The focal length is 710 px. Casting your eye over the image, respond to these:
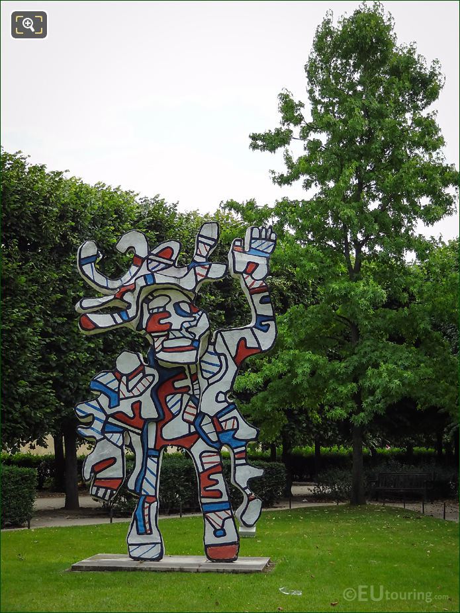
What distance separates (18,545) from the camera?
45.3 ft

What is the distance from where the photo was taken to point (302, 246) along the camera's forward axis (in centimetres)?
2006

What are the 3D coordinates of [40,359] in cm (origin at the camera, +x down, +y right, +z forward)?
(143, -511, 1922)

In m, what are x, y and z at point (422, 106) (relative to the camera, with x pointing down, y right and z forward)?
(-5.71, 5.49, 20.27)

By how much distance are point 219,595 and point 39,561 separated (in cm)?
396

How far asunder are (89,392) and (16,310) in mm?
3432

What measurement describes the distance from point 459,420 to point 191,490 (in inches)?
319

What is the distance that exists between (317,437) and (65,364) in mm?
10059

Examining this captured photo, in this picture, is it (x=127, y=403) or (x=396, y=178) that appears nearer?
(x=127, y=403)

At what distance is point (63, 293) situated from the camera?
19.6 meters

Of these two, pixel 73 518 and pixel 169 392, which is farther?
pixel 73 518

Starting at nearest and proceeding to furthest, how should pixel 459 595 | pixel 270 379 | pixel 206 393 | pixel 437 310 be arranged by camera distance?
1. pixel 459 595
2. pixel 206 393
3. pixel 437 310
4. pixel 270 379

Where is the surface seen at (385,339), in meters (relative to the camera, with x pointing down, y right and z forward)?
(0.94, 4.41, 20.17)

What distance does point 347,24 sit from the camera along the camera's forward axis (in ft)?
65.5

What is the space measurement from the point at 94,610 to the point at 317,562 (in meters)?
4.43

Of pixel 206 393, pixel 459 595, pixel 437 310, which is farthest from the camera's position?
pixel 437 310

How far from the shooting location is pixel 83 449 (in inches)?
1545

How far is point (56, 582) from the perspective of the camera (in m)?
10.3

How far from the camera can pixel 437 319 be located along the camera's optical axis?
61.9ft

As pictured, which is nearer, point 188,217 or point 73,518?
point 73,518

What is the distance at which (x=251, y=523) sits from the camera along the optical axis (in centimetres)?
1123

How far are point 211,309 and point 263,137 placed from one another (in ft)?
18.6

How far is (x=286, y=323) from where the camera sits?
19.6m
